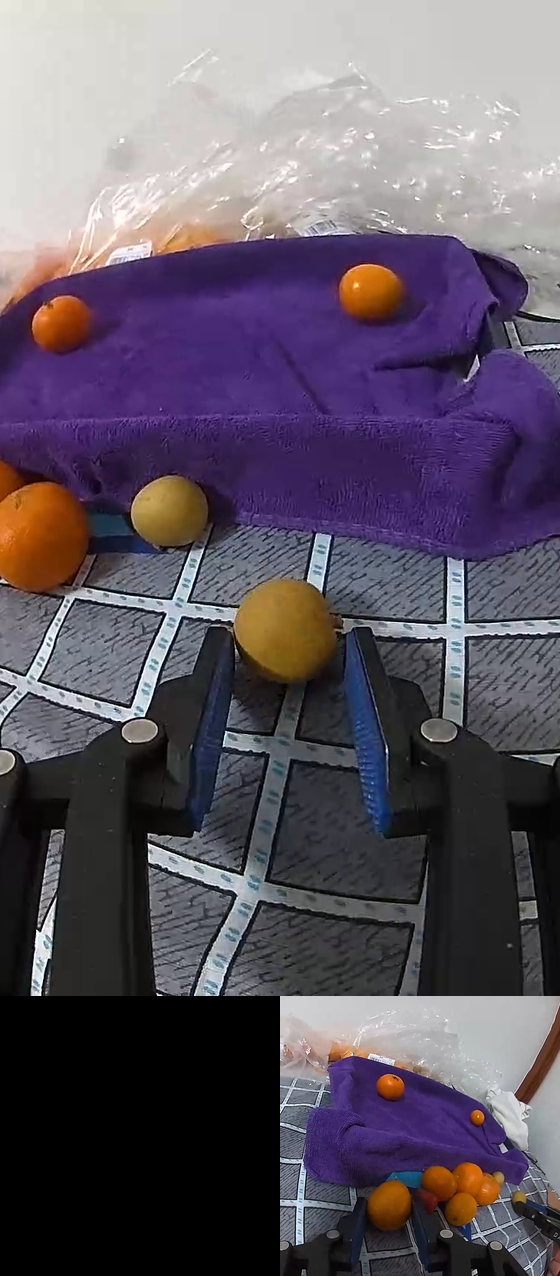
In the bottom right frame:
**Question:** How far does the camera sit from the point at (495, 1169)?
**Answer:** 22.8 centimetres

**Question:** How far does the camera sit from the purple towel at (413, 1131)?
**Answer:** 22.2 centimetres

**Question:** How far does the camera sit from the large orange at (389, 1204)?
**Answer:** 10.2 centimetres

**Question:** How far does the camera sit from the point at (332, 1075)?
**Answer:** 19.1 centimetres

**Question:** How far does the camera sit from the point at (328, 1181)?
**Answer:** 11.4 centimetres

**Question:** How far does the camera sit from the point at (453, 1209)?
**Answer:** 13.9 centimetres

